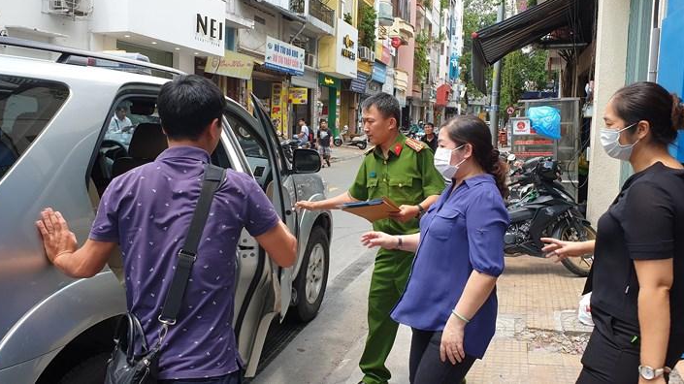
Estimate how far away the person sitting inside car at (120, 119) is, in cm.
348.2
